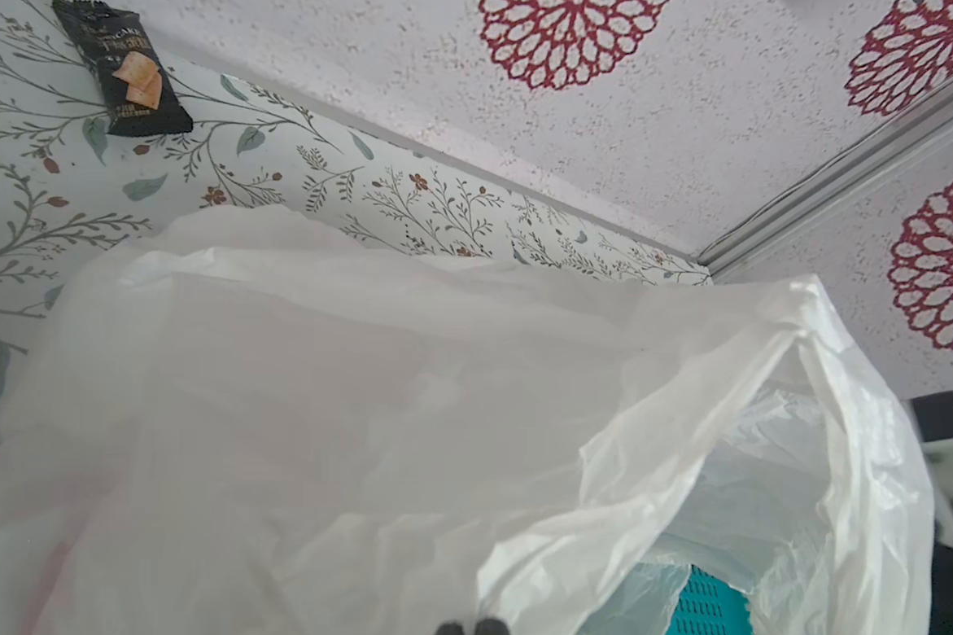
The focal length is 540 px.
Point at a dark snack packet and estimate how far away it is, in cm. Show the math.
Position in the image: (107, 33)
Edge pixels: (94, 1), (153, 135)
Apparent span = sqrt((153 - 94)**2 + (135 - 1)**2) = 146 px
Actual span ~ 8.8 cm
Distance from the camera = focal length * actual span / apparent span = 540 * 8.8 / 146 = 32.5 cm
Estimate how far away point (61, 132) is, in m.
0.33
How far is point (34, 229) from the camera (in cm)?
29.4
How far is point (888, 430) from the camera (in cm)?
15.7
